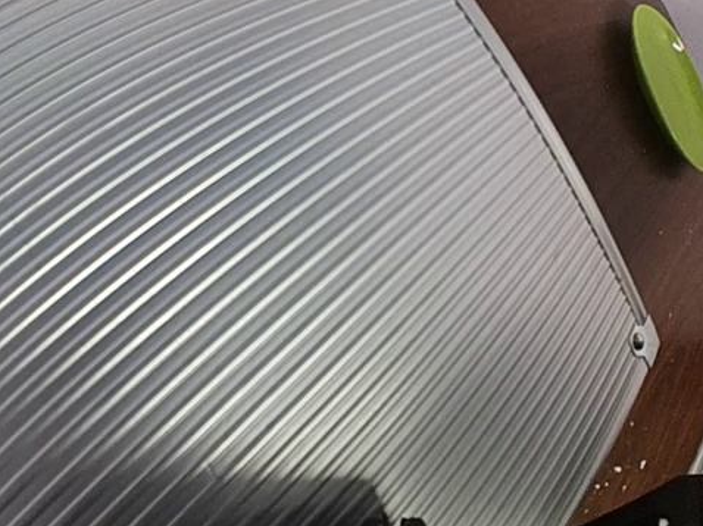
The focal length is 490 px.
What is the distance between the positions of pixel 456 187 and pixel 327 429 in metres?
0.065

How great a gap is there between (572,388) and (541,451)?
0.073 ft

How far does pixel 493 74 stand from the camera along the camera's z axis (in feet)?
0.439

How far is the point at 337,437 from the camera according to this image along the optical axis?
0.310 ft

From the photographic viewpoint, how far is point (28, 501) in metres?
0.066

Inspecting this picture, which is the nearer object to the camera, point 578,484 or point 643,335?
point 578,484

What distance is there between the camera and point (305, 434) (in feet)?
0.300

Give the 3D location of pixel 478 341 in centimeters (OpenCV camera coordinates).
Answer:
(3.1, 1.9, 11.6)

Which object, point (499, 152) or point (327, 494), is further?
point (499, 152)

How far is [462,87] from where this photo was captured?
0.127 metres

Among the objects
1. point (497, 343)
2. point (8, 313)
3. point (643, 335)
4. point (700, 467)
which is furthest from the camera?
point (700, 467)

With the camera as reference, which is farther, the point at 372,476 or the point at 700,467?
the point at 700,467

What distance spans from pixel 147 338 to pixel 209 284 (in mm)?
15

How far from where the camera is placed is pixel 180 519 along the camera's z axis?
78 millimetres

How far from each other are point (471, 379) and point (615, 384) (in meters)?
0.067

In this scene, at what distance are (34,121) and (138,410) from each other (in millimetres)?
57

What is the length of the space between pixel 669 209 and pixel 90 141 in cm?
36.7

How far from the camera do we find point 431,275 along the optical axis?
0.368 feet

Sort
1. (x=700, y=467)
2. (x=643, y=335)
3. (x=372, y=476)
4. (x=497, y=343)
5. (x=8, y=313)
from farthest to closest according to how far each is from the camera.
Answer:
1. (x=700, y=467)
2. (x=643, y=335)
3. (x=497, y=343)
4. (x=372, y=476)
5. (x=8, y=313)

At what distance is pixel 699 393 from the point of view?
30.5cm

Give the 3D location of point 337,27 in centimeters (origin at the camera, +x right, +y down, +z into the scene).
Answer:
(-0.4, -5.7, 11.0)

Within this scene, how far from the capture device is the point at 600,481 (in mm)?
227

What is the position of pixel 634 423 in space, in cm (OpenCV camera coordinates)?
(16.8, 9.6, 25.1)
